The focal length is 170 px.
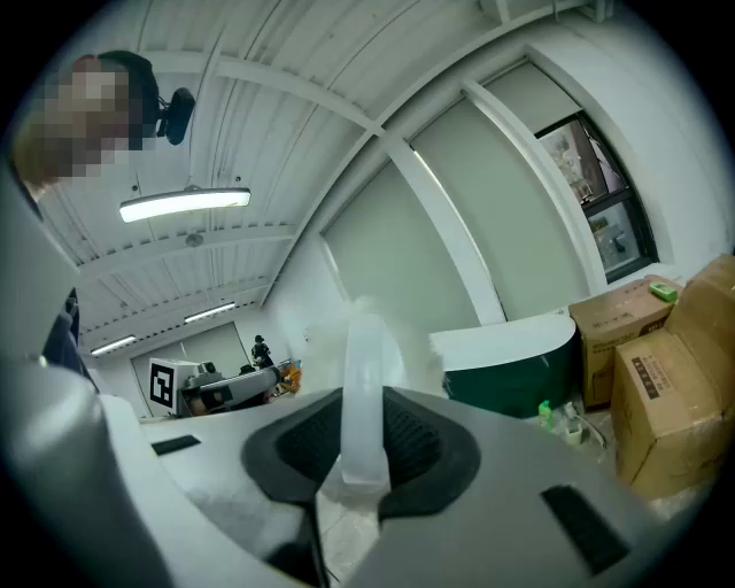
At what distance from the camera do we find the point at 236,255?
7.500 ft

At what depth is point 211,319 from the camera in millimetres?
3539

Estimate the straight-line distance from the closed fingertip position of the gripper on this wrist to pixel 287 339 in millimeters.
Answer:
4610

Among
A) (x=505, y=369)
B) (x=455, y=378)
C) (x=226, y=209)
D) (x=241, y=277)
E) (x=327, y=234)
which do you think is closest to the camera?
(x=505, y=369)

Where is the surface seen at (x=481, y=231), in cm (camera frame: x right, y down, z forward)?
(97.6, -55.5, 127.2)

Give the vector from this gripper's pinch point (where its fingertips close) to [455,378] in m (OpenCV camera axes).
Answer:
(0.559, 0.460, 0.854)

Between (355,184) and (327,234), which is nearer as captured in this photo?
(355,184)

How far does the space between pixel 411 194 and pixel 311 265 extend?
1768 mm

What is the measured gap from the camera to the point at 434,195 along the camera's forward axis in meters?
1.324

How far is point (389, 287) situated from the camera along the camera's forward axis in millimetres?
2023

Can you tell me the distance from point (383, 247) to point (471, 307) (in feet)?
3.728

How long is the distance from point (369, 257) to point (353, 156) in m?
1.158

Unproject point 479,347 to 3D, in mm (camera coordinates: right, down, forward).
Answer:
(940, 427, 1276)

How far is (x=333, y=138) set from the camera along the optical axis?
1378 mm

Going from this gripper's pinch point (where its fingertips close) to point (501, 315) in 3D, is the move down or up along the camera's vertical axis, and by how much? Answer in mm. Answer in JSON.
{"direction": "down", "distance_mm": 101}

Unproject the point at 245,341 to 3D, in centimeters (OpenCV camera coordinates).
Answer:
(-319.2, 118.4, 392.7)

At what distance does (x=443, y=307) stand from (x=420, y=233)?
0.777 metres

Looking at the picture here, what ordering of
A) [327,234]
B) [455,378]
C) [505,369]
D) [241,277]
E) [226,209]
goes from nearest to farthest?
[505,369], [455,378], [226,209], [327,234], [241,277]

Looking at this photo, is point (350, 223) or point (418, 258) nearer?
point (418, 258)

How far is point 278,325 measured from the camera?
424.8cm

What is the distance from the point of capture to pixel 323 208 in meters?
2.131

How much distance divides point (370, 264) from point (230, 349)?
169.52 inches

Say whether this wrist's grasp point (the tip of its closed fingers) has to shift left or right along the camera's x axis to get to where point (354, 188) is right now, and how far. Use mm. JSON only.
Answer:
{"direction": "left", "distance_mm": 147}

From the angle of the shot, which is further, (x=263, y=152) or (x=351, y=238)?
(x=351, y=238)

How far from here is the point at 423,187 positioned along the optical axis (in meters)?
1.362

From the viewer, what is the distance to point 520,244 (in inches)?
43.01

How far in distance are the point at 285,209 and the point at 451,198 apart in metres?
1.995
